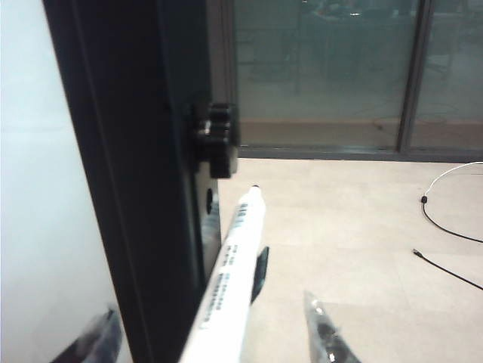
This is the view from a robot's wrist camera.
How far off are the gripper fingertips from the pen seen at (230, 283), in cm? Tell me briefly. About 1.4 cm.
